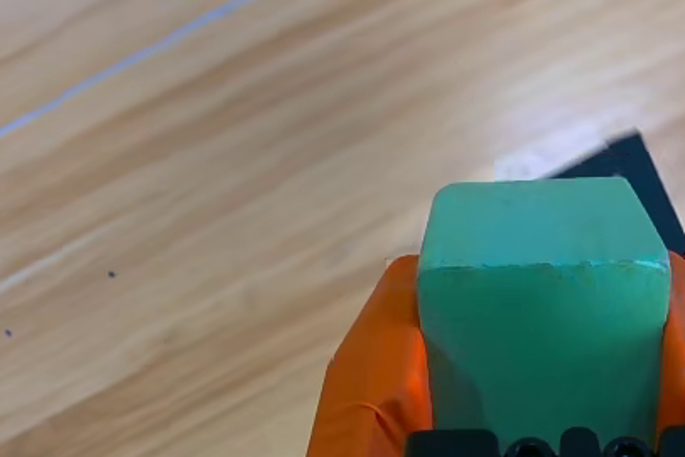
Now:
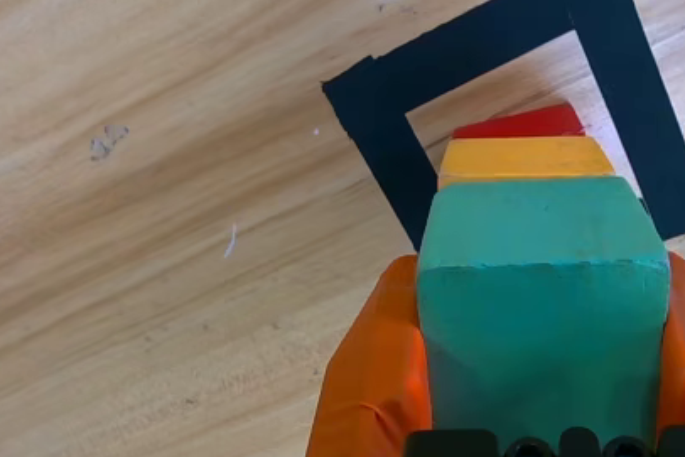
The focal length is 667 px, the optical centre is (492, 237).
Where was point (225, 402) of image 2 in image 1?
hidden
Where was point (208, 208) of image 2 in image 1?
hidden
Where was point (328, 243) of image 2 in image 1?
hidden
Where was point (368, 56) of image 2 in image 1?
hidden
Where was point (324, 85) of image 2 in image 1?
hidden
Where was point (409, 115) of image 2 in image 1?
hidden
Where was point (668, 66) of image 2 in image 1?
[675, 195]
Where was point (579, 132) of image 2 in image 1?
hidden
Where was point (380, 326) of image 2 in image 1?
on the gripper
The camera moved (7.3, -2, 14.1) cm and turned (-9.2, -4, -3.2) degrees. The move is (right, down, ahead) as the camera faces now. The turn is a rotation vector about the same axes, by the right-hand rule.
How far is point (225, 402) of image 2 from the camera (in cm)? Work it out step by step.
Same point in image 1: hidden, so can't triangulate
Estimated depth ~ 26.7 cm
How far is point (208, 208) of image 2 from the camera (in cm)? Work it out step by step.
Same point in image 1: hidden, so can't triangulate
Estimated depth ~ 23.6 cm
